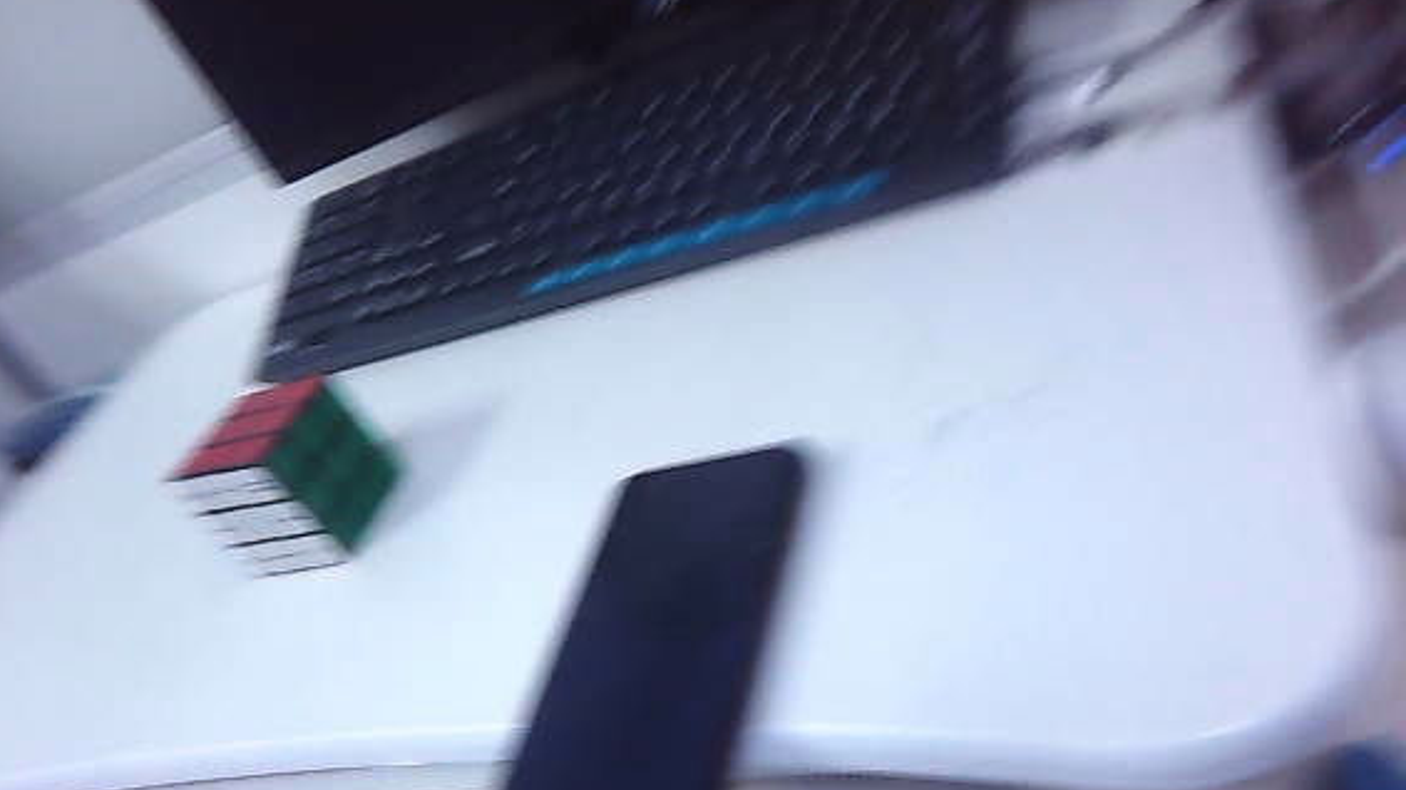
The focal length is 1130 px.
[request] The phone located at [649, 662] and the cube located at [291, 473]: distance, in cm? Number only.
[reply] 19.9
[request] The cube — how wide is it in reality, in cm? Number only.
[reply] 7.4
